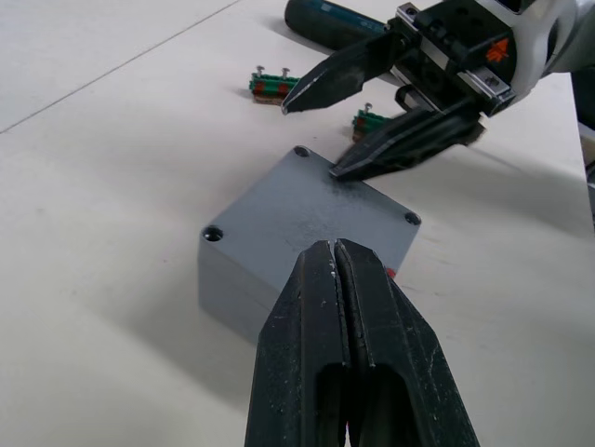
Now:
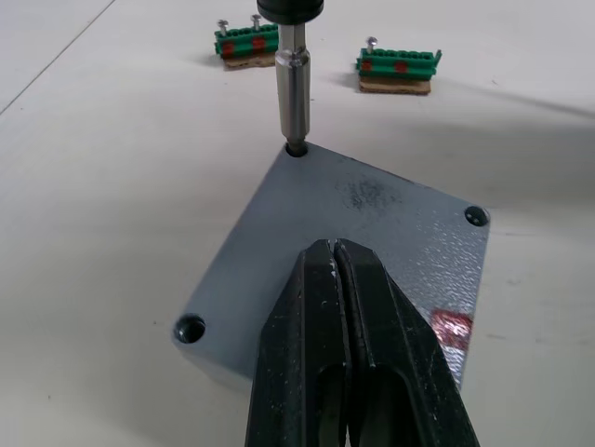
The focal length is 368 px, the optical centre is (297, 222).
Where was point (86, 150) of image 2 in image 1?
[136, 131]
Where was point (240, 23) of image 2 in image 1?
[272, 72]
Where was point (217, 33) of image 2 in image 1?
[253, 74]
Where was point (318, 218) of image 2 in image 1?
[301, 191]
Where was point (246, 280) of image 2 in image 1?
[246, 214]
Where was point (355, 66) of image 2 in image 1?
[352, 122]
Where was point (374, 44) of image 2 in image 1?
[369, 108]
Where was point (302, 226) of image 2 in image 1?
[289, 194]
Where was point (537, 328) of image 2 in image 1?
[448, 327]
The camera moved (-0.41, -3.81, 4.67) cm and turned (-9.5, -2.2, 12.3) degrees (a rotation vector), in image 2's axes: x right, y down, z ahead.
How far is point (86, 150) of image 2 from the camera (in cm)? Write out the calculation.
Same point in image 1: (136, 131)
Lens distortion: small
With the camera's turn undone = (136, 131) rotated by (9.5, 2.2, -12.3) degrees = (123, 103)
Parallax in y = 103 - 150 = -47 px
Pixels from centre = 103 - 222 = -119 px
Depth = (focal length * move down - pixels from centre * move ahead) / parallax = (368 * (-3.81) - (-119) * 4.67) / (-47) = (-1402.08 - (-555.73)) / (-47) = -846.35 / (-47) = 18.0 cm
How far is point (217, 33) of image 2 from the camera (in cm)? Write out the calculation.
Same point in image 1: (253, 74)
Lens distortion: small
With the camera's turn undone = (253, 74) rotated by (9.5, 2.2, -12.3) degrees = (224, 12)
Parallax in y = 12 - 33 = -21 px
Pixels from centre = 12 - 222 = -210 px
Depth = (focal length * move down - pixels from centre * move ahead) / parallax = (368 * (-3.81) - (-210) * 4.67) / (-21) = (-1402.08 - (-980.7)) / (-21) = -421.38 / (-21) = 20.1 cm
